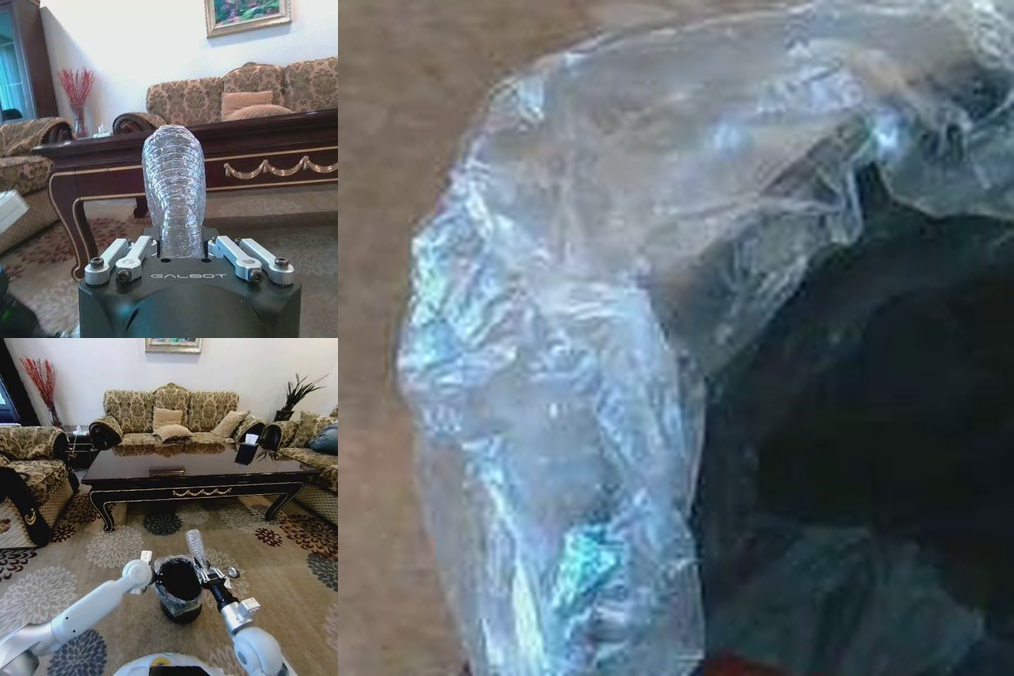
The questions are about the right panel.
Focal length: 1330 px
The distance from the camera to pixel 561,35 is 57 cm.
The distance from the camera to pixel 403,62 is 54 cm.
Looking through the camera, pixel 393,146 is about 52 cm away.
